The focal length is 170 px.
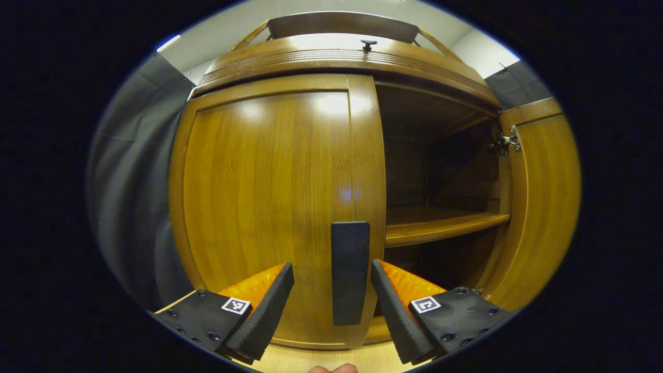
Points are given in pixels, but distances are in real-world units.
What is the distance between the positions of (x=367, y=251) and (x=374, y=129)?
14.6 centimetres

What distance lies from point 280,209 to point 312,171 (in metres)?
0.057

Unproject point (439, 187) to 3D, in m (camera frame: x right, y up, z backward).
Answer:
(0.348, 0.006, -0.450)

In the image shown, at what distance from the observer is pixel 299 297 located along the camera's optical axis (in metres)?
0.172

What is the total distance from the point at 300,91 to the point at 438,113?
0.864ft

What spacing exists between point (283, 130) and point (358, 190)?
112 millimetres

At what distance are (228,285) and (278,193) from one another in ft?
0.597

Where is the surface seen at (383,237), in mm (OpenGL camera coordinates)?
(58, -60, -170)

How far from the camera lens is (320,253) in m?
0.172

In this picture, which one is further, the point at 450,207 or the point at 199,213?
the point at 450,207

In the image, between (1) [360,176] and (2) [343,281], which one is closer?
(2) [343,281]

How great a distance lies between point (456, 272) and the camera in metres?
0.295

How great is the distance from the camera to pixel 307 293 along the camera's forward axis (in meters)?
0.172

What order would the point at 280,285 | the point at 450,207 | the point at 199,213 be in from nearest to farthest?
1. the point at 280,285
2. the point at 199,213
3. the point at 450,207

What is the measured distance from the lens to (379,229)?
0.170m

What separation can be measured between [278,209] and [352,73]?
22.4 centimetres

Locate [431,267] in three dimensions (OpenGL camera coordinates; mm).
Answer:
(337, -296, -424)

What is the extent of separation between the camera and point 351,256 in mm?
138

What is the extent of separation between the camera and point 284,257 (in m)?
0.172

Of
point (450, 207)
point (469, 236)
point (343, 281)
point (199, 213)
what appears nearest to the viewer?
point (343, 281)

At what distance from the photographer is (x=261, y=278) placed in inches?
4.06

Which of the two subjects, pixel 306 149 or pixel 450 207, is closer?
pixel 306 149

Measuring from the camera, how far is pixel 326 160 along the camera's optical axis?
0.566ft
